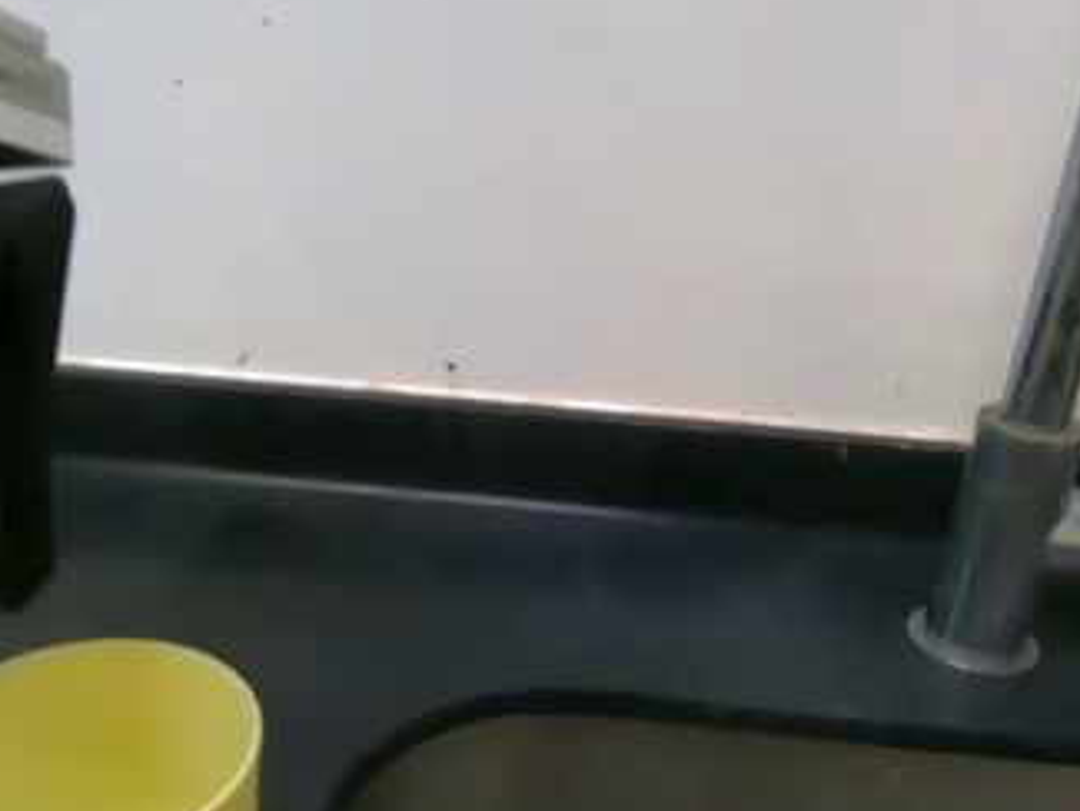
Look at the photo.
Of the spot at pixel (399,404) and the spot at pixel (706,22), the spot at pixel (399,404) is lower.
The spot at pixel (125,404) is three centimetres above the counter.
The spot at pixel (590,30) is twenty centimetres above the counter.
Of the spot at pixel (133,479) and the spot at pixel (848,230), the spot at pixel (133,479) is lower.
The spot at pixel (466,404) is four centimetres above the counter.
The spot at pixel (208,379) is four centimetres above the counter.
